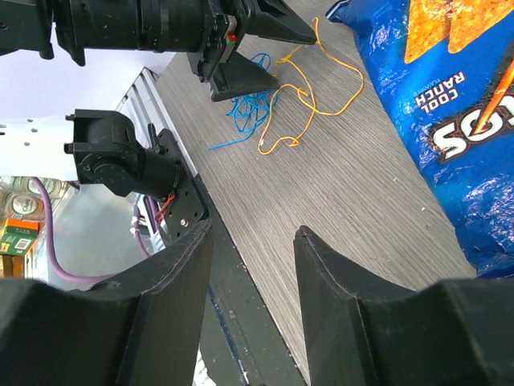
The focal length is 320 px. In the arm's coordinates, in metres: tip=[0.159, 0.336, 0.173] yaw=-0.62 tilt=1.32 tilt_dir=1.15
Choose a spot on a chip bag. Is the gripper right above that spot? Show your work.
Chip bag: at (438, 56)
Going straight down, the gripper lands at: (371, 268)
Error right in the picture ≈ 0.085 m
Error up in the picture ≈ 0.154 m
Picture right, in the arm's axes = (cos(yaw), sin(yaw)) = (cos(-0.62), sin(-0.62)) = (0.814, -0.581)
Picture up, in the arm's axes = (-sin(yaw), cos(yaw)) = (0.581, 0.814)
Move = error right · picture right + error up · picture up = 0.085 · (0.814, -0.581) + 0.154 · (0.581, 0.814) = (0.159, 0.076) m
Target = tip + move = (0.159, 0.336) + (0.159, 0.076) = (0.318, 0.412) m
Distance to move = √(0.159² + 0.076²) = 0.176 m
Lined up (within 0.02 m)? 0.176 ≥ 0.02, so no
